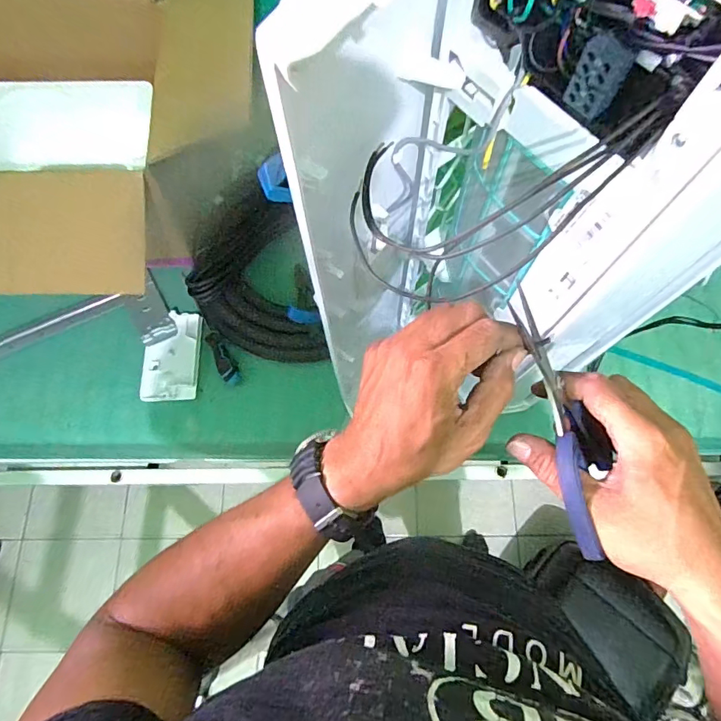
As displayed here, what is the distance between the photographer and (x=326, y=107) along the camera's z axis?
11.89 inches

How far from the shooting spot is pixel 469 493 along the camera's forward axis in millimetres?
1376

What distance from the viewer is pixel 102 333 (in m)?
0.828

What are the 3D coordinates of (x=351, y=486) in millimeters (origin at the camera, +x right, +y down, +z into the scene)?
(-6, 79, 292)

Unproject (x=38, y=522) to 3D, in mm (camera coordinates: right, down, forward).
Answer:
(-962, 484, 1388)

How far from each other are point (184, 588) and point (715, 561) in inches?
12.88

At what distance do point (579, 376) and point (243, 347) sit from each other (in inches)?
25.10

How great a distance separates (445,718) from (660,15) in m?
0.372

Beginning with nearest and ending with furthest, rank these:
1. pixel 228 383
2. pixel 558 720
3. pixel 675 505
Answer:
pixel 558 720 < pixel 675 505 < pixel 228 383

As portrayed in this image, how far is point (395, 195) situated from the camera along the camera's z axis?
0.494 metres

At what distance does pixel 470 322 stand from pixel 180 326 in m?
0.692

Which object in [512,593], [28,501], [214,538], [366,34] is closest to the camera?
[366,34]

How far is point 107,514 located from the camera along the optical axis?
139.0 centimetres

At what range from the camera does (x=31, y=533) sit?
138.1 centimetres

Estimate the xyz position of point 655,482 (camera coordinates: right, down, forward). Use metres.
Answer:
(0.167, 0.069, 0.262)

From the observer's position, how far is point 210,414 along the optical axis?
81.4 centimetres

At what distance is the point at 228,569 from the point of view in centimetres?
31.9

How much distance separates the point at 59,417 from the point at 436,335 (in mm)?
767

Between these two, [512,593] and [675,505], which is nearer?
[675,505]

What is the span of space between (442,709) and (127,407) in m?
0.734

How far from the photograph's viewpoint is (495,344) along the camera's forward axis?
0.272m

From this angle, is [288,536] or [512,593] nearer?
[288,536]

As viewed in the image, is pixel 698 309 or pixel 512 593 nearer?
pixel 512 593
